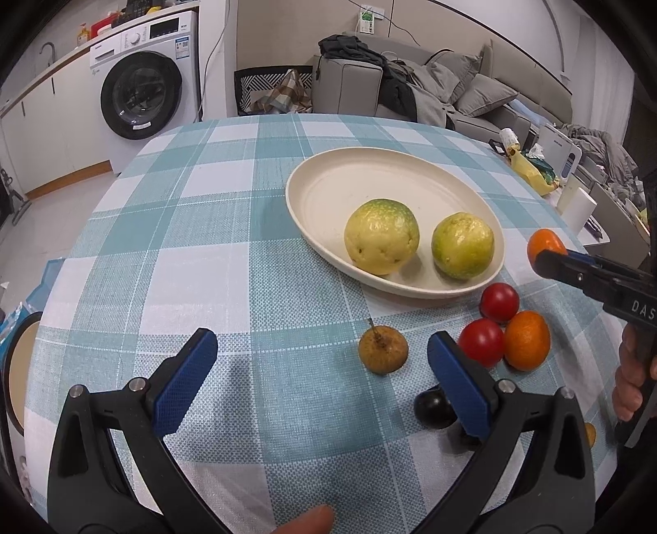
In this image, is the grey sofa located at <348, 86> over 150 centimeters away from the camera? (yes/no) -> no
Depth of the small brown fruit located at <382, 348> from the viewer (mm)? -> about 115 millimeters
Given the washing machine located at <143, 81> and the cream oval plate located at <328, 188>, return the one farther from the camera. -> the washing machine
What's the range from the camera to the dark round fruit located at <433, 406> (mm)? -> about 96 millimeters
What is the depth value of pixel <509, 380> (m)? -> about 0.062 meters
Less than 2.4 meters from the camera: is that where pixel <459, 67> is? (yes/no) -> yes
